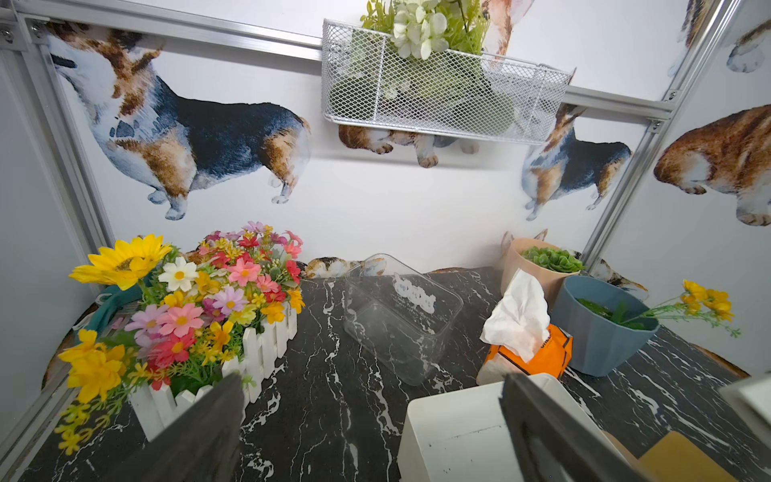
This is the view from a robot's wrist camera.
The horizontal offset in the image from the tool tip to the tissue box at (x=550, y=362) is 25.1 cm to the right.
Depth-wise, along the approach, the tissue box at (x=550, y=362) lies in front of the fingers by 20.7 cm.
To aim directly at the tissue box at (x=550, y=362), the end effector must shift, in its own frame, down.
